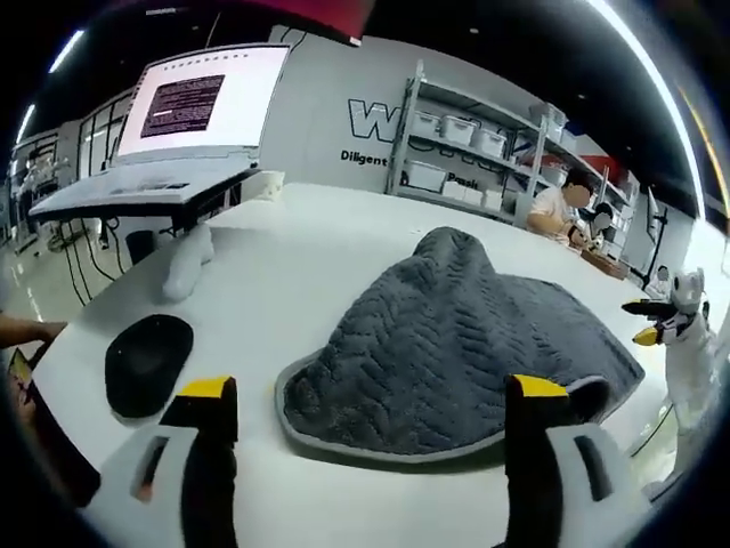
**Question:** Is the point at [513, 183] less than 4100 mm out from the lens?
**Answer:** Yes.

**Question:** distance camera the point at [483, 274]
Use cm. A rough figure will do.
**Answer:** 33

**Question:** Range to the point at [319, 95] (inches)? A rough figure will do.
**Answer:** 84

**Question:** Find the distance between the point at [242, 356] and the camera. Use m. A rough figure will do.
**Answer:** 0.16

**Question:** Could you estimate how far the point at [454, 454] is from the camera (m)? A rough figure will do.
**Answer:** 0.11

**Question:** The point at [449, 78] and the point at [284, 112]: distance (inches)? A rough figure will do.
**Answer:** 79

